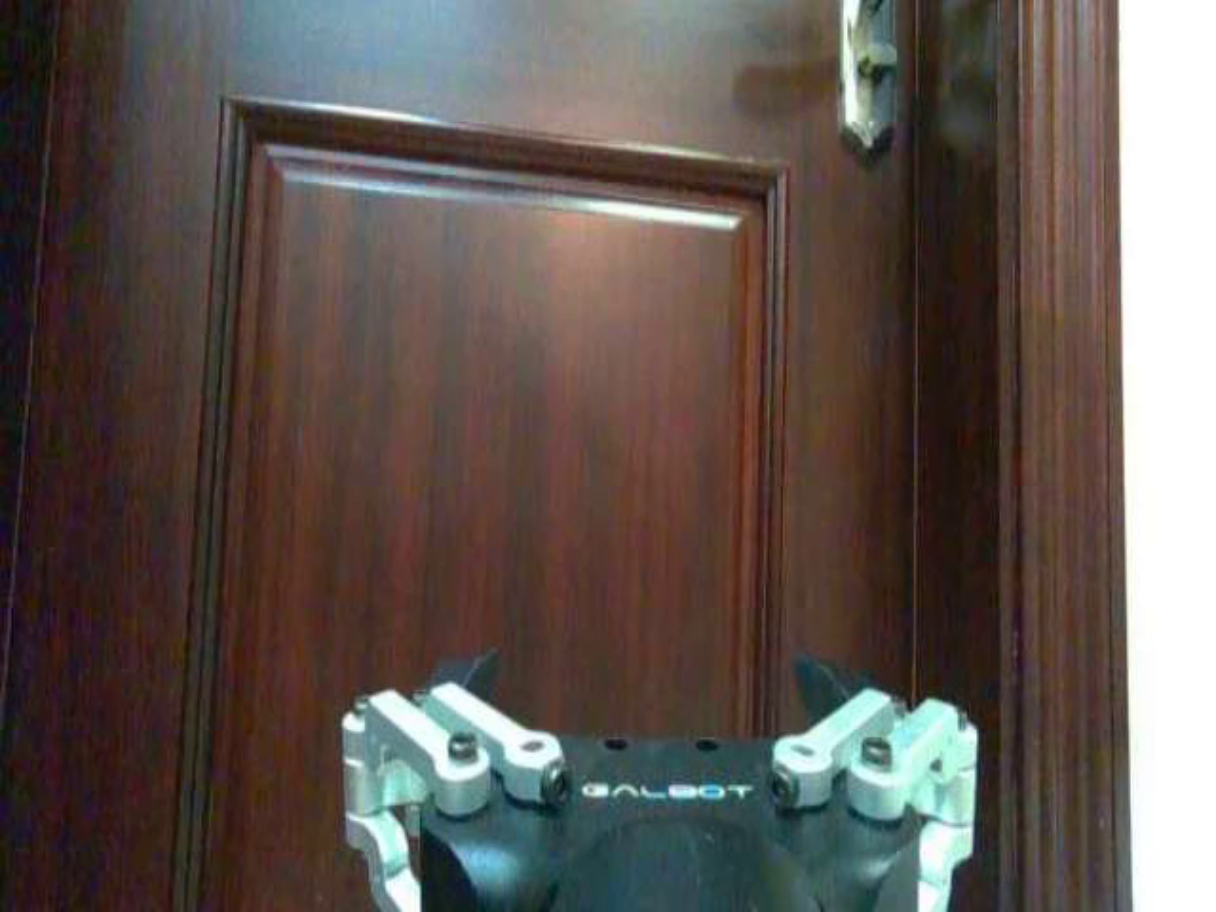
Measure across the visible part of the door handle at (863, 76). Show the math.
Real size ≈ 4.7 cm
Edges: (840, 76), (895, 76)
Size in pixels = 895 − 840 = 55 px
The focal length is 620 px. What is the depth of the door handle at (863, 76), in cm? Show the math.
Distance = focal length × real size / size in pixels = 620 × 4.7 / 55 = 53.0 cm
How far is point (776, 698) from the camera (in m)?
0.507
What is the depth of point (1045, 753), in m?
0.402
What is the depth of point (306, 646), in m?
0.467
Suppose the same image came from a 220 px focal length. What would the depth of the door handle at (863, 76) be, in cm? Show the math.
Distance = focal length × real size / size in pixels = 220 × 4.7 / 55 = 18.8 cm
